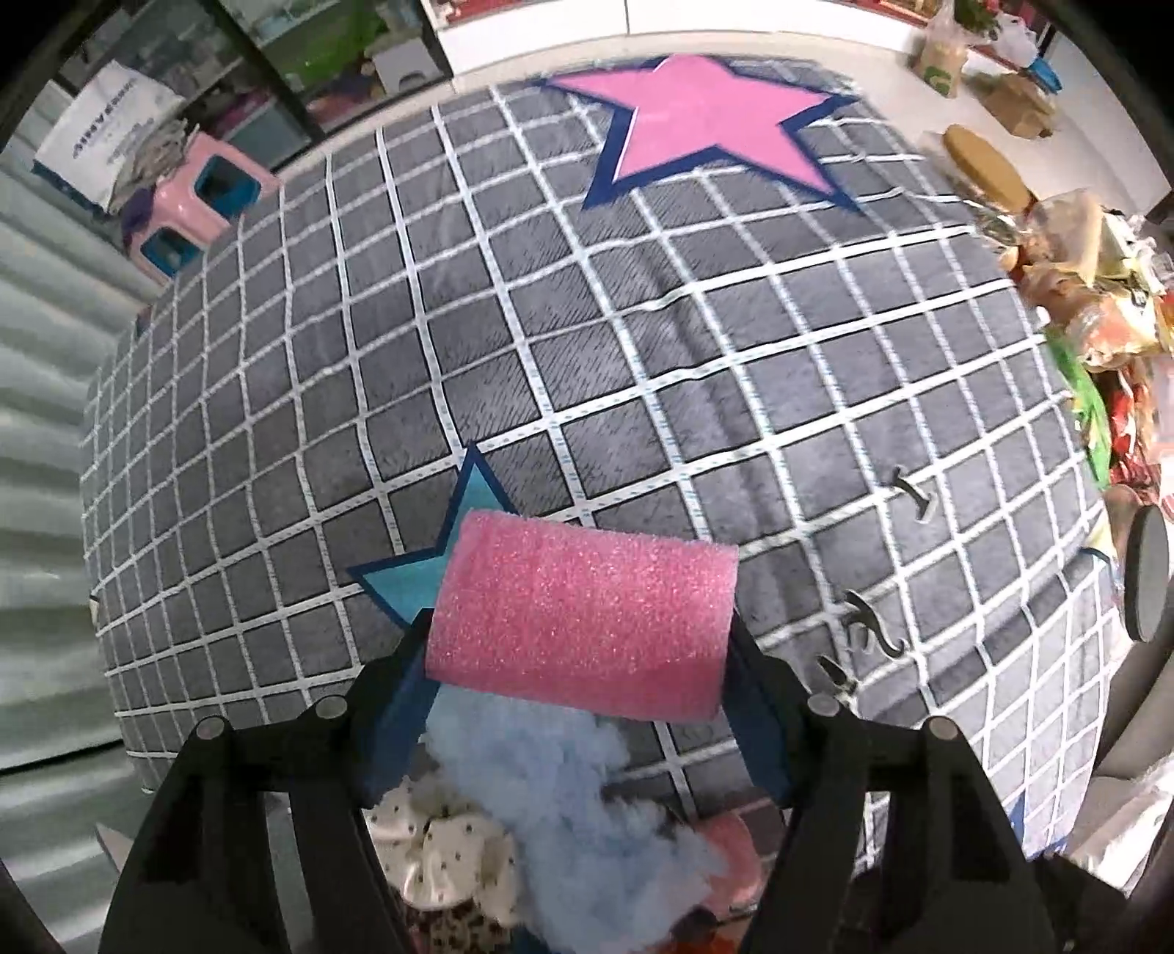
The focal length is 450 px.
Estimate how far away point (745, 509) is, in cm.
16.0
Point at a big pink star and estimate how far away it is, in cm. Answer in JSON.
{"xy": [687, 127], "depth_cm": 18.1}
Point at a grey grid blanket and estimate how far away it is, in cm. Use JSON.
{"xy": [723, 356], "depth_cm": 16.7}
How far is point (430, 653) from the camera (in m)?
0.092
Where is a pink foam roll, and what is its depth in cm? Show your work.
Position in the image: (596, 621)
Endpoints: (569, 706), (594, 530)
Span in the image = √((594 - 569)² + (706 - 530)²) = 178 px
Real span ≈ 4.0 cm
Depth = focal length × real span / span in the image = 450 × 4.0 / 178 = 10.1 cm
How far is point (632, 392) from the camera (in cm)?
17.0
